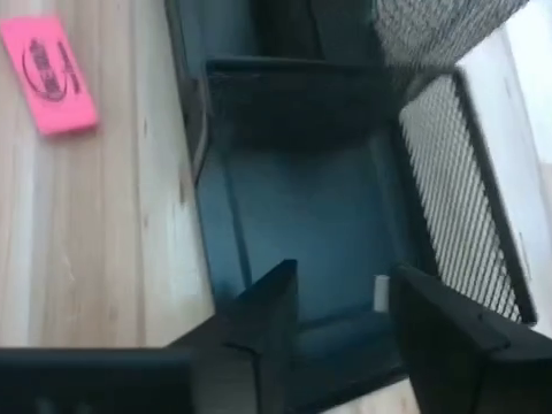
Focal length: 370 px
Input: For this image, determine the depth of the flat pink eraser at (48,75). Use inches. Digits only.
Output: 5.7
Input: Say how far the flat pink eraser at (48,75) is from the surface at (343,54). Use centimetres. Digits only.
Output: 10.9
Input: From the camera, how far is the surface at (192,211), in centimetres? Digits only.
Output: 15.3
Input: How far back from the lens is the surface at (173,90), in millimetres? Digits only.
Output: 163
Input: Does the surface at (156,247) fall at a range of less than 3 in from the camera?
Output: no
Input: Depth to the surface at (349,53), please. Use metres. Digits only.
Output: 0.138
